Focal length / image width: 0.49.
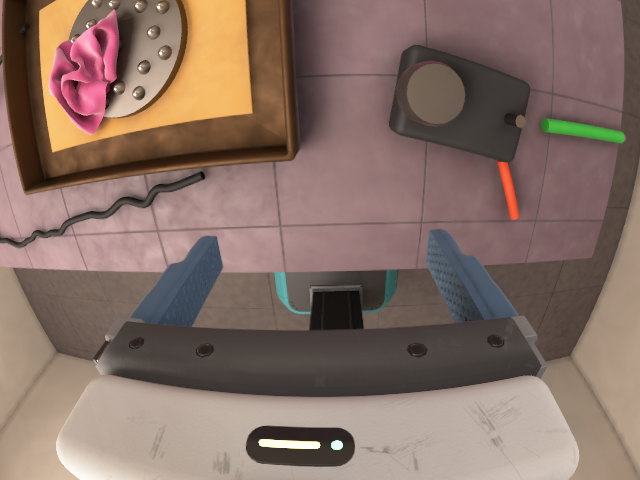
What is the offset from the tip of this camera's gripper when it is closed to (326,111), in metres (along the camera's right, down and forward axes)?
(0.008, -0.181, 0.245)

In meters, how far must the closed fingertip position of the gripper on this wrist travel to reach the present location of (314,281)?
0.914

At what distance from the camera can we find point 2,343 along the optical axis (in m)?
1.297

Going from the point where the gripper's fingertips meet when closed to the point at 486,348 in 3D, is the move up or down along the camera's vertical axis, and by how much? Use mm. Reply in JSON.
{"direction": "down", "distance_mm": 21}

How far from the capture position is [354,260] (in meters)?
0.510

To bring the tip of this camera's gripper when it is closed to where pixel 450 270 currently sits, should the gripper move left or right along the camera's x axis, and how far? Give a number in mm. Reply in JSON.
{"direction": "right", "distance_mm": 54}

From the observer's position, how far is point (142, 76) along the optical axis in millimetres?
357

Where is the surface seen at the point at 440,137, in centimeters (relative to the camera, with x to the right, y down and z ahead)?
(15.0, -12.8, 36.1)

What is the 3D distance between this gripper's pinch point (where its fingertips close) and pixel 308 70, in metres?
0.321

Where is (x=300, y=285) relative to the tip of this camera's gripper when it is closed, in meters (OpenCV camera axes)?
(-0.068, 0.151, 0.913)

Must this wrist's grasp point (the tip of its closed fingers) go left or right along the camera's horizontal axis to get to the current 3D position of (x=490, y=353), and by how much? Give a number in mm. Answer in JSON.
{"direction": "right", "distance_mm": 39}

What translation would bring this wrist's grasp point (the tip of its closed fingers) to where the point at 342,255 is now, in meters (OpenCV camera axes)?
(0.035, 0.020, 0.343)

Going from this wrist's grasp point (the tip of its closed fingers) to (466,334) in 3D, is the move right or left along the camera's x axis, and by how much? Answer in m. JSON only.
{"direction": "right", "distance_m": 0.035}

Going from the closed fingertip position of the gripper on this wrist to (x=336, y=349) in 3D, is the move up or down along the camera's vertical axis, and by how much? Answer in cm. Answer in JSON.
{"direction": "down", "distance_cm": 2.0}

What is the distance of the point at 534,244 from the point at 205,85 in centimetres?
59.8

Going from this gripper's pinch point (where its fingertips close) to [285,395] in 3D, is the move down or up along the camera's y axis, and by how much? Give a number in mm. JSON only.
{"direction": "down", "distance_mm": 28}

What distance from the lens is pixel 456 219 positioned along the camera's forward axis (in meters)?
0.471

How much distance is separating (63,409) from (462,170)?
2.447 m

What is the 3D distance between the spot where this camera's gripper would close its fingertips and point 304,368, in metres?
0.101

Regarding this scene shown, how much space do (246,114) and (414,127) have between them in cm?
22.3
